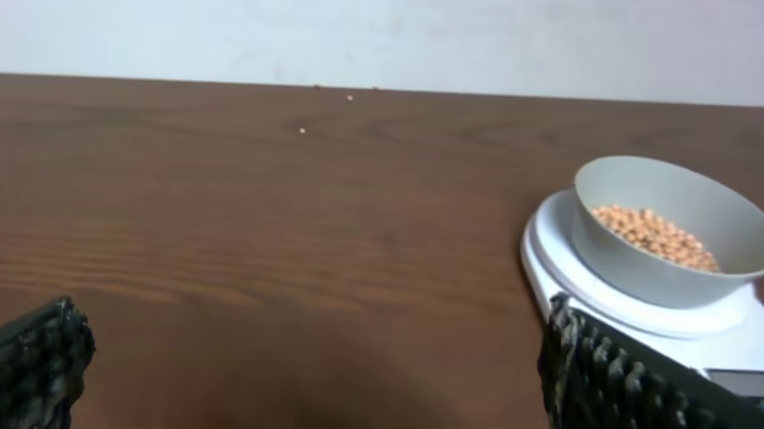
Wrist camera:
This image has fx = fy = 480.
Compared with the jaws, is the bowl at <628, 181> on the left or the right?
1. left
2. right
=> 2
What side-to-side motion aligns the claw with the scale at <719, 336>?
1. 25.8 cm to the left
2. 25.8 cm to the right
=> 2
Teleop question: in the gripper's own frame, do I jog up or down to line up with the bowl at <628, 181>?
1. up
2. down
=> 2
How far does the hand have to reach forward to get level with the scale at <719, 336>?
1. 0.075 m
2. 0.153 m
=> 2
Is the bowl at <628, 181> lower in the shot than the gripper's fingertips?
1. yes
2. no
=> 2
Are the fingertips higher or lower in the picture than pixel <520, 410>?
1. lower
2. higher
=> 2
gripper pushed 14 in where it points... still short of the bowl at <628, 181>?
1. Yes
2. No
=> 2
